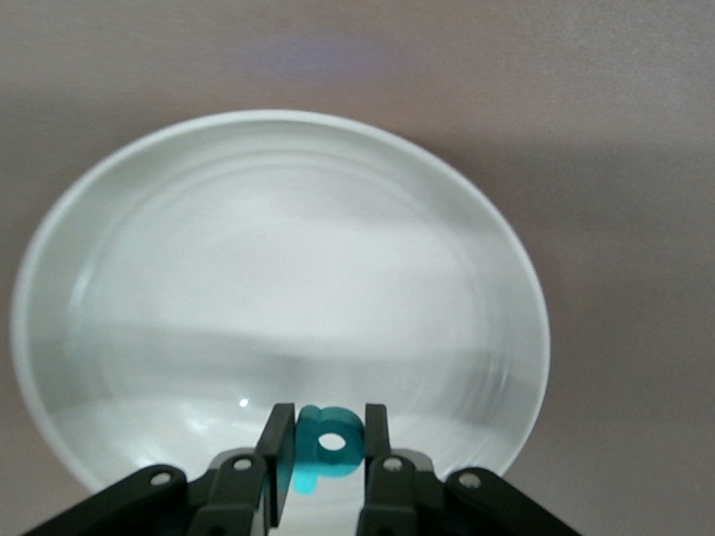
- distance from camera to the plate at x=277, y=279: 17.6 cm.
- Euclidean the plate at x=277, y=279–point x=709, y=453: 22.1 cm.
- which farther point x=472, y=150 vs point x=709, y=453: Point x=709, y=453.
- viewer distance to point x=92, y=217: 15.4 cm.
